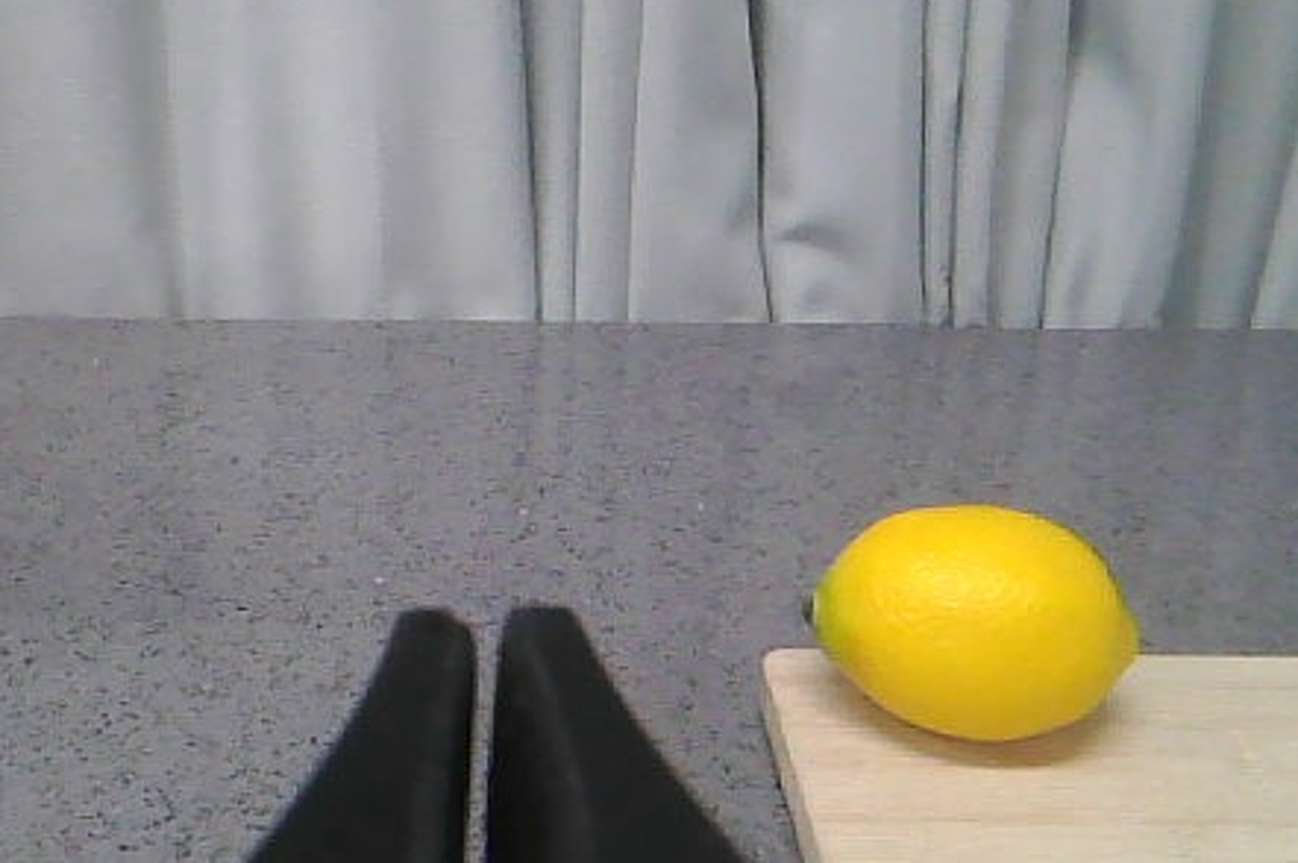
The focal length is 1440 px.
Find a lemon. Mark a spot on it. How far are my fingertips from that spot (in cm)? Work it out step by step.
Where the fingertips would meet: pixel (484, 711), depth: about 11.6 cm
Lemon: pixel (979, 620), depth: about 39.6 cm
Forward = object depth - fingertip depth = 39.6 - 11.6 = 28.0 cm
Right of the fingertips: about 13.4 cm
Down from the fingertips: about 5.4 cm
Straight-line distance = sqrt(forward^2 + right^2 + down^2) = sqrt(28.0^2 + 13.4^2 + 5.4^2) = 31.5 cm
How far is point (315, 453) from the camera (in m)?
0.62
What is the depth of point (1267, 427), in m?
0.66
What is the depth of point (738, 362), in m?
0.72
